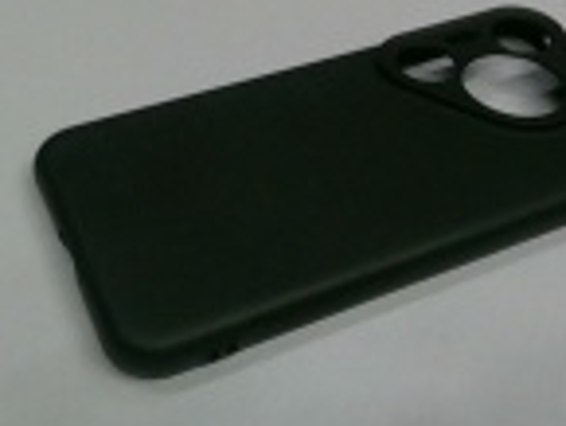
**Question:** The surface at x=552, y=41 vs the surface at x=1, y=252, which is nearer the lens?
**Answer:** The surface at x=1, y=252.

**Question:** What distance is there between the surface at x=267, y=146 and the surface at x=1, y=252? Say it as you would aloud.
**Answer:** Seven centimetres.

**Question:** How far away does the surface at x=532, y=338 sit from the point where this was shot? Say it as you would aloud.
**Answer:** Twenty centimetres.

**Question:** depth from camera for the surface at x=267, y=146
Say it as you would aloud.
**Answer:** Twenty-two centimetres.

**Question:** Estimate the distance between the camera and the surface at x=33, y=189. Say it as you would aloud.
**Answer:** Twenty-two centimetres.

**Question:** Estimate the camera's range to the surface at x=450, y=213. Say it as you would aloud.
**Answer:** Twenty-one centimetres.

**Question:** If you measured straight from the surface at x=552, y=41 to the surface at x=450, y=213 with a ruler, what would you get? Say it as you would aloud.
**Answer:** Eight centimetres.

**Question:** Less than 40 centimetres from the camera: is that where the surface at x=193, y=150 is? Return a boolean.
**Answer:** True

